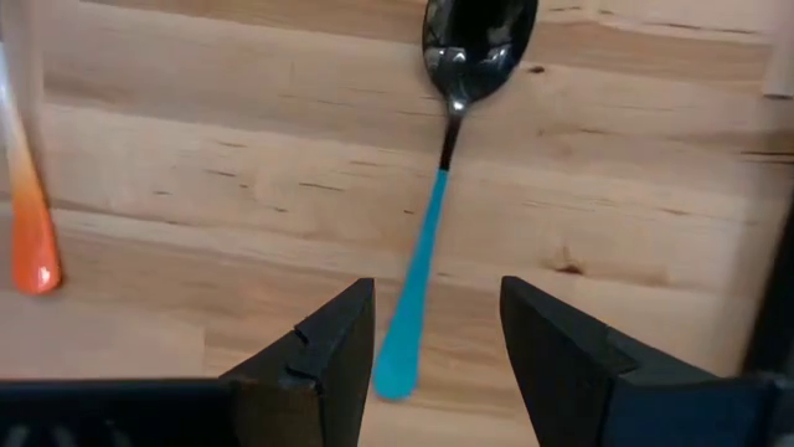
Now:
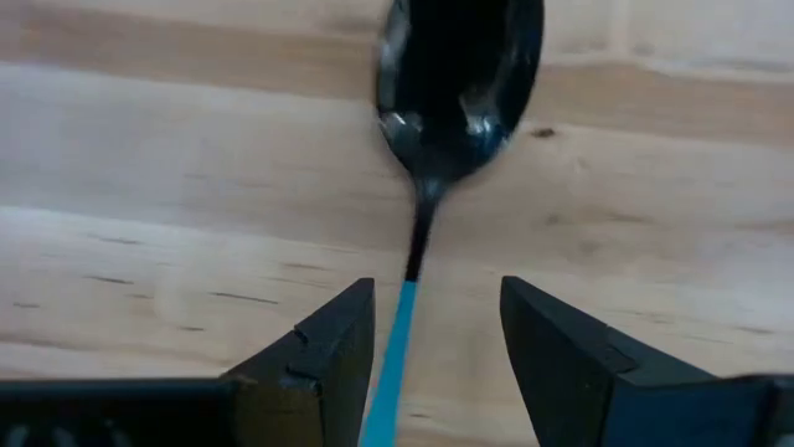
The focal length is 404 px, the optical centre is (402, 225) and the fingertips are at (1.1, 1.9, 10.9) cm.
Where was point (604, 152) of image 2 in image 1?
[579, 84]
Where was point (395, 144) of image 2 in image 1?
[434, 73]
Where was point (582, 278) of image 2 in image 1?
[560, 174]
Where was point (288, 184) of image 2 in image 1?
[354, 102]
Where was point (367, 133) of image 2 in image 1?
[413, 66]
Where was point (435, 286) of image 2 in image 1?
[459, 178]
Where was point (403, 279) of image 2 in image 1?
[437, 170]
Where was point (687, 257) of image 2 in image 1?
[635, 160]
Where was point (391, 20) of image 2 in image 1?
out of view
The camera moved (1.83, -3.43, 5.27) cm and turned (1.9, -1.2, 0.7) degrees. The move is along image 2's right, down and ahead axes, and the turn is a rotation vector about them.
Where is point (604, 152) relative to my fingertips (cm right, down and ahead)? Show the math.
Match in image 1: (579, 84)
Lens distortion: small
Without the rotation = (579, 84) rotated by (-1.9, 1.2, -0.7) degrees = (585, 95)
Shift in y = 95 − 152 = -57 px
Pixels from centre = 95 − 225 = -130 px
Depth = (focal length × move down − pixels from centre × move ahead) / shift = (404 × (-3.43) − (-130) × 5.27) / (-57) = (-1385.72 − (-685.1)) / (-57) = -700.62 / (-57) = 12.3 cm
Right of the camera = (x − centre x) × depth / focal length = (604 − 402) × 12.3 / 404 = 6.2 cm
Down from the camera = (y − centre y) × depth / focal length = (152 − 225) × 12.3 / 404 = -2.2 cm
From the fingertips = (right, down, depth) − fingertips = (6.2, -2.2, 12.3) − (1.1, 1.9, 10.9) = (5.1, -4.1, 1.4) cm
If I closed now, would that point be between the fingertips? no
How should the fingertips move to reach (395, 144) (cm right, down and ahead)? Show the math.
Match in image 1: (434, 73)
Lens distortion: small
Without the rotation = (434, 73) rotated by (-1.9, 1.2, -0.7) degrees = (440, 87)
Shift in y = 87 − 144 = -57 px
Pixels from centre = 87 − 225 = -138 px
Depth = (focal length × move down − pixels from centre × move ahead) / shift = (404 × (-3.43) − (-138) × 5.27) / (-57) = (-1385.72 − (-727.26)) / (-57) = -658.46 / (-57) = 11.6 cm
Right of the camera = (x − centre x) × depth / focal length = (395 − 402) × 11.6 / 404 = -0.2 cm
Down from the camera = (y − centre y) × depth / focal length = (144 − 225) × 11.6 / 404 = -2.3 cm
From the fingertips = (right, down, depth) − fingertips = (-0.2, -2.3, 11.6) − (1.1, 1.9, 10.9) = (-1.3, -4.2, 0.7) cm
If I closed now, would that point be between the fingertips? no
